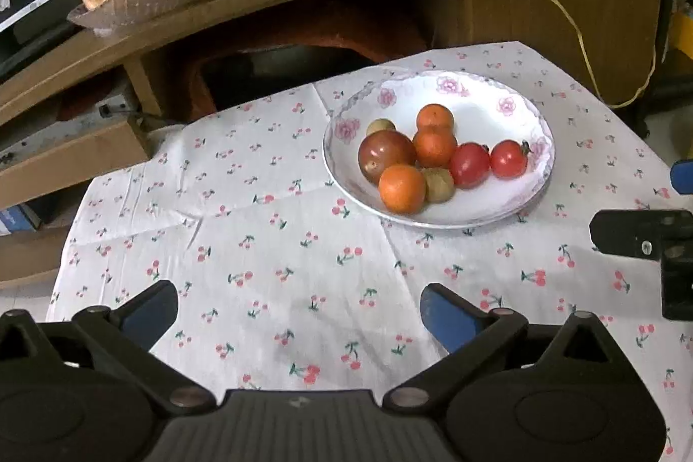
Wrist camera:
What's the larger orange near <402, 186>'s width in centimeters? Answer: 3.2 centimeters
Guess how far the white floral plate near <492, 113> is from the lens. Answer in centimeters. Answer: 29.1 centimeters
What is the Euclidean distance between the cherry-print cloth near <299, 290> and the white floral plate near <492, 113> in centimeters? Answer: 22.2 centimeters
